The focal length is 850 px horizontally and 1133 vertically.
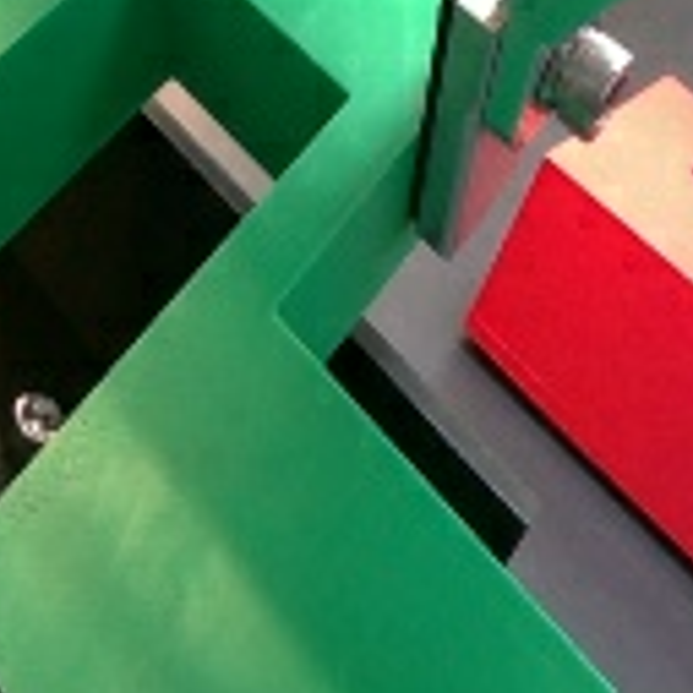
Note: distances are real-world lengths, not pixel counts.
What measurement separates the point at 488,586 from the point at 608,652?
0.130m

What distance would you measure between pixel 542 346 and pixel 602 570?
0.170 ft

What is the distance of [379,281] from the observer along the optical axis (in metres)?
0.140

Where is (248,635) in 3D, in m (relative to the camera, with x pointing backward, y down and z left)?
(-0.094, 0.023, 0.011)

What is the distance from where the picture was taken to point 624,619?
228mm

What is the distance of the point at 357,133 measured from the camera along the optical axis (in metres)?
0.122

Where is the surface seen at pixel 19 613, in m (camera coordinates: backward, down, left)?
(-0.092, 0.022, 0.036)

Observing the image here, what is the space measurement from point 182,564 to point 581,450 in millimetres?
193

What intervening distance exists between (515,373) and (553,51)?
16.4cm

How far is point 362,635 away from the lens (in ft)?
0.315

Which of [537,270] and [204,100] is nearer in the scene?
[204,100]

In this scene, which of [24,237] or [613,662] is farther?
[613,662]

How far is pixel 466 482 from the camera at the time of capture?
0.141 meters

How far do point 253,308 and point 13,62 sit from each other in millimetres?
51

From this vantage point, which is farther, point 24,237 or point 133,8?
point 24,237

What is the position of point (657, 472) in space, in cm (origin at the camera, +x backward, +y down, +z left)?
(-25.5, 2.6, -8.7)

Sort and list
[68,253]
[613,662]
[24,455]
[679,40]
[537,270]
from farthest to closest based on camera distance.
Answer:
1. [679,40]
2. [537,270]
3. [613,662]
4. [68,253]
5. [24,455]

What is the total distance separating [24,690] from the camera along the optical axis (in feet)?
0.292

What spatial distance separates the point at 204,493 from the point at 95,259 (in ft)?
0.273

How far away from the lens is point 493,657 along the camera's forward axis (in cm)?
9.7

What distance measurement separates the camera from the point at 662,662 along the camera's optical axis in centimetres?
22.4

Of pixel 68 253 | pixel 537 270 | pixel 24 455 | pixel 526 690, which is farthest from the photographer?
pixel 537 270

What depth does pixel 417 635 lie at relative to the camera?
9.7cm
